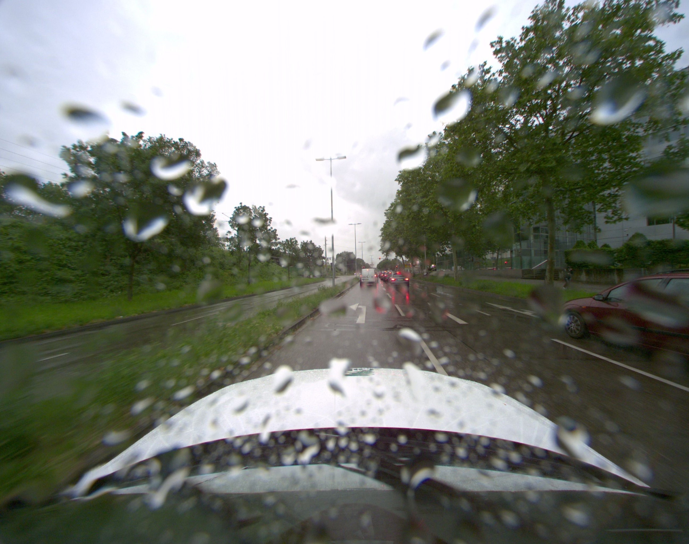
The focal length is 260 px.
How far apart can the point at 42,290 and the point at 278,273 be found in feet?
121

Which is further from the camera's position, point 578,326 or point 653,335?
point 578,326

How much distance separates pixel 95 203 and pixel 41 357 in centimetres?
833

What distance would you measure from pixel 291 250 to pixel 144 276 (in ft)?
77.4

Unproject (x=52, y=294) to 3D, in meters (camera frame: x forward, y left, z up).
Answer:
(14.20, 16.34, -1.32)

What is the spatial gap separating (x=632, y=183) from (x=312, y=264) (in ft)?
178

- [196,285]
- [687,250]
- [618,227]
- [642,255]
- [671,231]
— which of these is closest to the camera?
[687,250]

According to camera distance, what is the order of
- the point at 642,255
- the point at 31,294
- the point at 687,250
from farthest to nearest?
the point at 642,255, the point at 687,250, the point at 31,294

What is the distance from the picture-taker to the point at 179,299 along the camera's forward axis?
50.1ft

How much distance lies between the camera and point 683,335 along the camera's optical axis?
363 centimetres

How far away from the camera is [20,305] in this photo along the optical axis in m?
12.2

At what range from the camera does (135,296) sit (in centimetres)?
1758

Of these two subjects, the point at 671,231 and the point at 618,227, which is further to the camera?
the point at 618,227

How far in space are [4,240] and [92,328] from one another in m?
15.7

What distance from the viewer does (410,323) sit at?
7350 millimetres

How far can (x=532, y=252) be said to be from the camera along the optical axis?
32.0 metres

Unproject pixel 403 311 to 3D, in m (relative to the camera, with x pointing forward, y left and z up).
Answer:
(9.41, -1.98, -1.50)

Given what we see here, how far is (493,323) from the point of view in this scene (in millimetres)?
7233

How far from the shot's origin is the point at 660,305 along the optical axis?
4.04 metres

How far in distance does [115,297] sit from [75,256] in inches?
331

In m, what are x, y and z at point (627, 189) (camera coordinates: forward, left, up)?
(9.40, -10.15, 2.91)

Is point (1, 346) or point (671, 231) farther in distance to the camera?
point (671, 231)

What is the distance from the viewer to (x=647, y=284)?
4.33 m
